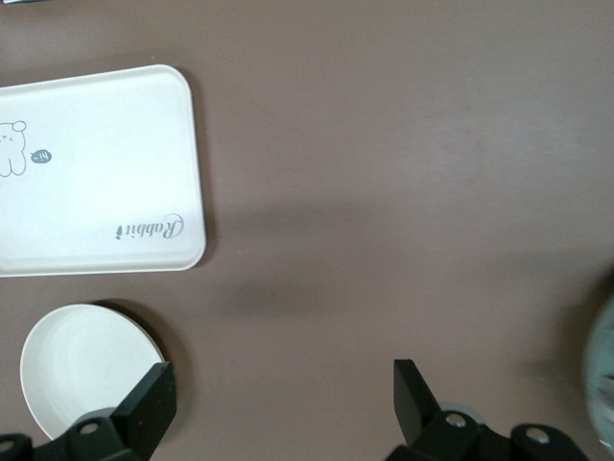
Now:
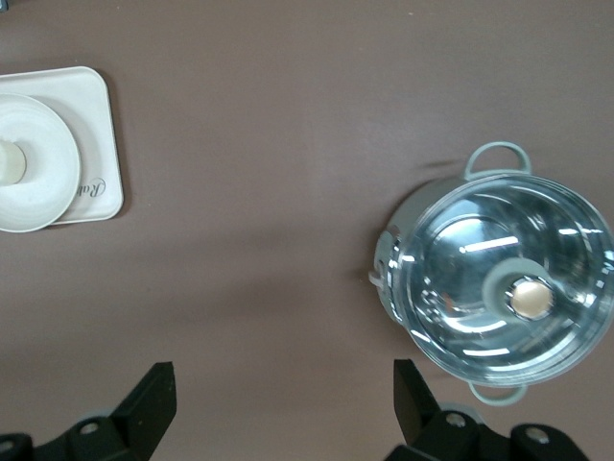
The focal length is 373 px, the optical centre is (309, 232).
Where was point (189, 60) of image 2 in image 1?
[305, 51]
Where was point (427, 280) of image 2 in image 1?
out of view
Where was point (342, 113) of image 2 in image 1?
[532, 129]
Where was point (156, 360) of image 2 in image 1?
[242, 450]
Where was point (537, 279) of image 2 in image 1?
out of view
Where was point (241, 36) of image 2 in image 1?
[383, 16]
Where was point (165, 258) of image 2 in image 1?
[260, 322]
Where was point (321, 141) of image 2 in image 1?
[497, 170]
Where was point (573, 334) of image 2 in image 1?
out of view
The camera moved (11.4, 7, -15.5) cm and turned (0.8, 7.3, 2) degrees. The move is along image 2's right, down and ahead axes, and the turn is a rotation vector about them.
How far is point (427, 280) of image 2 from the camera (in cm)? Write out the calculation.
Match in image 1: out of view, so can't triangulate
Depth by eye: about 50.9 cm
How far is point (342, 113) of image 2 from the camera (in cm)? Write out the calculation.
Match in image 1: (532, 129)
Lens distortion: small
With the camera's turn undone = (532, 129) rotated by (-0.8, -7.3, -2) degrees = (468, 134)
Shift in x = 468 - 342 = 126 px
Pixels from centre = 468 - 309 = 159 px
Depth = (focal length * move right - pixels from centre * move ahead) / shift = (373 * 11.4 - 159 * (-15.5)) / 126 = (4252.2 - (-2464.5)) / 126 = 6716.7 / 126 = 53.3 cm
